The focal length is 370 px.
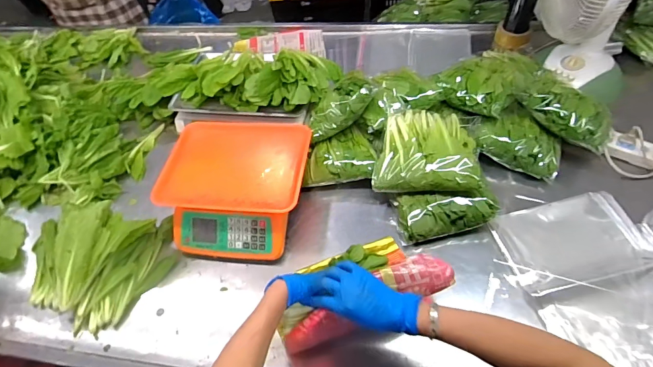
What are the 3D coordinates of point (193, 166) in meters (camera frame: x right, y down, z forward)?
(-0.278, -0.034, 0.774)

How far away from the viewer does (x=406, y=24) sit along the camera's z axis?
47.34 inches

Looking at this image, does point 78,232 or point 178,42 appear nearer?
point 78,232

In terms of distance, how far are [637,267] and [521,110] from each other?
354 millimetres

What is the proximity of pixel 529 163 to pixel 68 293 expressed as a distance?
37.03 inches

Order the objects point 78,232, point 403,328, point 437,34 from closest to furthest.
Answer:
point 403,328
point 78,232
point 437,34

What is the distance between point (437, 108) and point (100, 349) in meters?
0.841

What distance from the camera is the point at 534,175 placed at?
77.8 cm

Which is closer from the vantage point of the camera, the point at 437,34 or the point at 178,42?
the point at 437,34

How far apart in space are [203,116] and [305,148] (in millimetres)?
305

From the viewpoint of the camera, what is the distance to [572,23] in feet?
2.403

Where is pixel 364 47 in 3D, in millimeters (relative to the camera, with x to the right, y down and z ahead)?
(118, -416, 1142)

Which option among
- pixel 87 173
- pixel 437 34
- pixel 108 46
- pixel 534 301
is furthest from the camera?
pixel 108 46

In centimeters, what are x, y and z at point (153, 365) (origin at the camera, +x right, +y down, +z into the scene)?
(-29.9, 31.6, 64.9)

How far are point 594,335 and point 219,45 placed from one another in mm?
1204

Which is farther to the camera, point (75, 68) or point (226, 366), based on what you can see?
point (75, 68)

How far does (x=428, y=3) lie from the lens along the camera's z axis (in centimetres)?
123.9

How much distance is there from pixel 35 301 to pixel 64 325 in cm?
7.9

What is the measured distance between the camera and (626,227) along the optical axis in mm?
691

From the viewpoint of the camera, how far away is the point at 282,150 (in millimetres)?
789

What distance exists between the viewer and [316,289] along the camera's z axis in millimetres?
574

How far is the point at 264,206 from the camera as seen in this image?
0.706m

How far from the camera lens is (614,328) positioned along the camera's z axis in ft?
2.020
